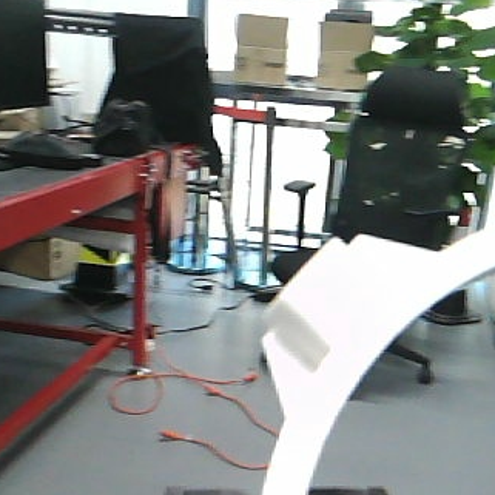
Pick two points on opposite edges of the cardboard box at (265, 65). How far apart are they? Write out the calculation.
Physical span ≈ 25.3 cm
Endpoints: (234, 63), (286, 67)
Span in the image = √((286 − 234)² + (67 − 63)²) = 52 px
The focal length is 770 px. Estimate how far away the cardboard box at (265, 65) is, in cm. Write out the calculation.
Depth = focal length × physical span / span in the image = 770 × 25.3 / 52 = 374.6 cm
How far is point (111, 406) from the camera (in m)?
2.551
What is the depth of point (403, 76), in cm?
282.2
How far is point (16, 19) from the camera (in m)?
2.195
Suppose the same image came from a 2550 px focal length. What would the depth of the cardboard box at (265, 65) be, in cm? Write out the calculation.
Depth = focal length × physical span / span in the image = 2550 × 25.3 / 52 = 1240.7 cm
